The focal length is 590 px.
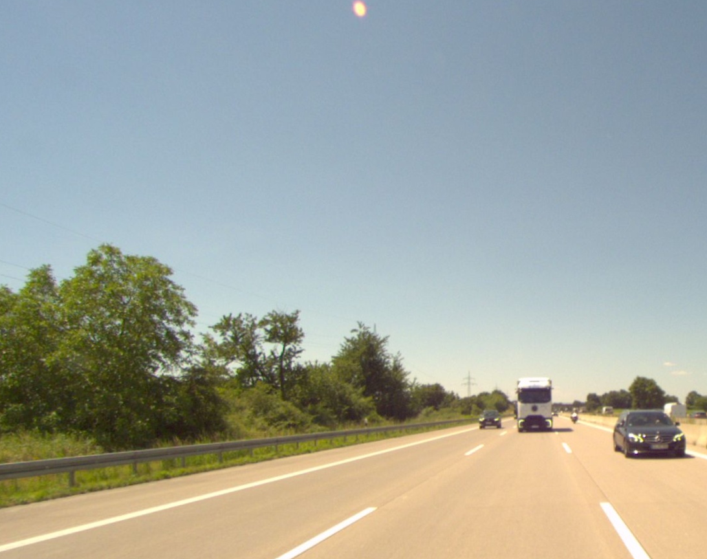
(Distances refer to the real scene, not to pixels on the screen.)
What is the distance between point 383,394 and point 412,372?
449 centimetres

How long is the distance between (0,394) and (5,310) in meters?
4.42

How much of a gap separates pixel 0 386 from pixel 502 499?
90.1 ft

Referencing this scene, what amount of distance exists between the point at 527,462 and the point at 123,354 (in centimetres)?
1990

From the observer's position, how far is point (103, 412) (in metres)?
29.4

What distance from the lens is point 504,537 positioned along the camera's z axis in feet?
23.0

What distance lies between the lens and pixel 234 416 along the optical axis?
4192cm

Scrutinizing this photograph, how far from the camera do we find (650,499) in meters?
8.95

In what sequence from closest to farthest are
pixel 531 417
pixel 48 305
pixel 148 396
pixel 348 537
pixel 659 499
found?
pixel 348 537
pixel 659 499
pixel 48 305
pixel 148 396
pixel 531 417

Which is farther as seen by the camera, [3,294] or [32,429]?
[3,294]

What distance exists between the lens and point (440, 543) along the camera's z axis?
6.97 m

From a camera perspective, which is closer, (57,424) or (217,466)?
(217,466)

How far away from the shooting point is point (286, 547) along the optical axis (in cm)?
754

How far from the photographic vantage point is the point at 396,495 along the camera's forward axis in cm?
1154

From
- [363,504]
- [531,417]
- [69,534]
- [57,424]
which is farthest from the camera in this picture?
[531,417]

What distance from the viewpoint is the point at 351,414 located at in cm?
6070

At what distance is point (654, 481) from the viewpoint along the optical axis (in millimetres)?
11160

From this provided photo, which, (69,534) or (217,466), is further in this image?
(217,466)

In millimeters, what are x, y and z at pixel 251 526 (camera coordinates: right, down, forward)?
(-1529, 3728, 9312)

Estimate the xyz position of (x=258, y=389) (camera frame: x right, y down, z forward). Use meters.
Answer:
(-6.18, 7.76, 44.54)

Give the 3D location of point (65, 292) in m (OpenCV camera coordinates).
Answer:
(-11.74, 1.04, 31.61)

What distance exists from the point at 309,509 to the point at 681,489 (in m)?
7.06

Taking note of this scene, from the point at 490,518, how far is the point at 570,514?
1.25 meters
